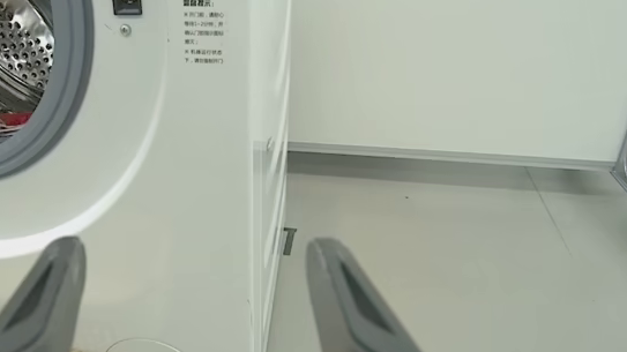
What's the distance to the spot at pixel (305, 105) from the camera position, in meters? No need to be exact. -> around 1.05 meters
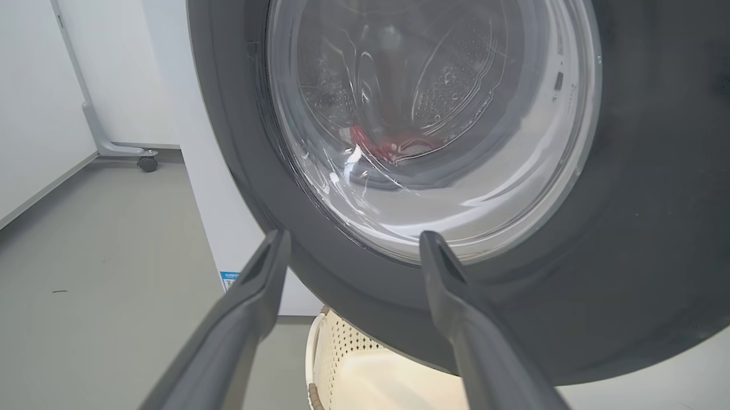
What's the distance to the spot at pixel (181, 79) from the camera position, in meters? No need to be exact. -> around 0.36 meters
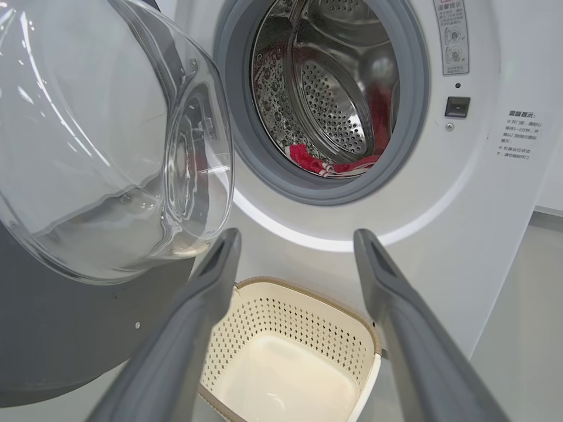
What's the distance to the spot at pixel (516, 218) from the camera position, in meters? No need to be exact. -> around 0.30 meters
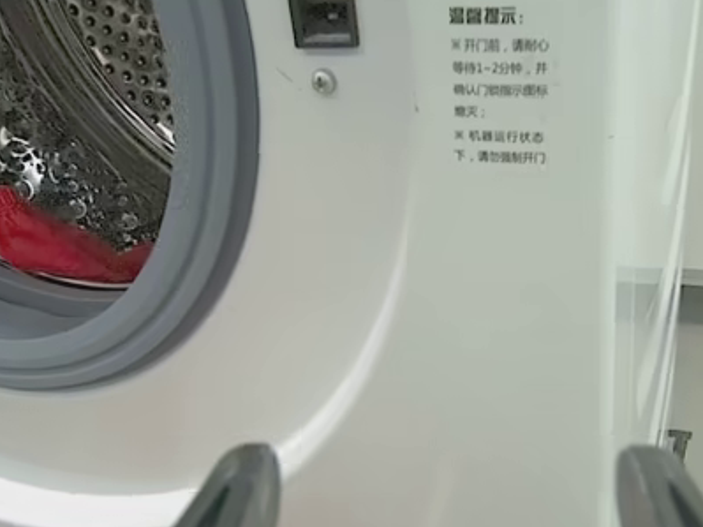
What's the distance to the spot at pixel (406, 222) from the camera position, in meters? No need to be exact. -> around 0.30 meters
